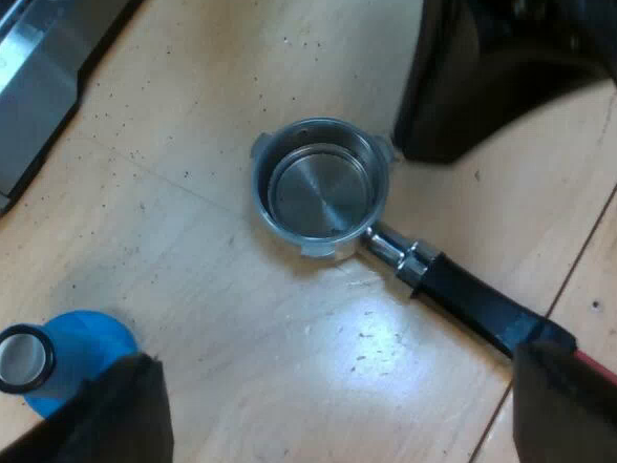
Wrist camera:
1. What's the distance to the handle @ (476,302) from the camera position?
27.4 cm
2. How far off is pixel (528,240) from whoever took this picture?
30.5 cm
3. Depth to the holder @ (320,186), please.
29.6 cm
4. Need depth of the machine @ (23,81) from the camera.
27.3 cm
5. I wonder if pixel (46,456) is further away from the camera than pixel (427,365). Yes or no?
no
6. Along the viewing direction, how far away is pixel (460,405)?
28.6 cm
